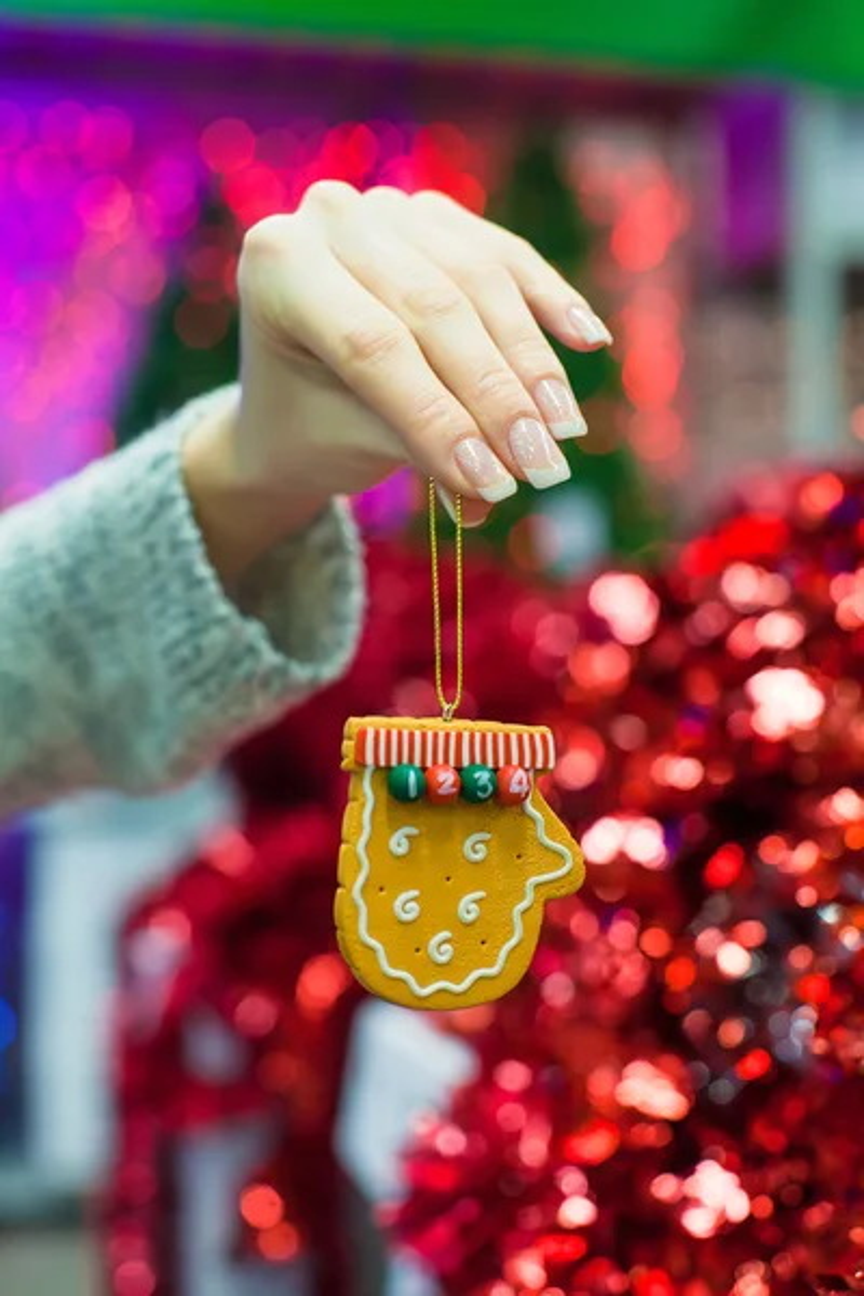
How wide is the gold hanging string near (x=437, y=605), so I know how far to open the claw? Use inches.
0.3 inches.
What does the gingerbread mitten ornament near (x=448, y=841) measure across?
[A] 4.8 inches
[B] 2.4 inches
[B] 2.4 inches
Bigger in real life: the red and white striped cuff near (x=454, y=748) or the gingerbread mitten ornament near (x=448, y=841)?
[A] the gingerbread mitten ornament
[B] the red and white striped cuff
[A] the gingerbread mitten ornament
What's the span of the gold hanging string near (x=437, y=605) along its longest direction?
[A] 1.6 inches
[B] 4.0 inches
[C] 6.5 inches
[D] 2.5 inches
[D] 2.5 inches
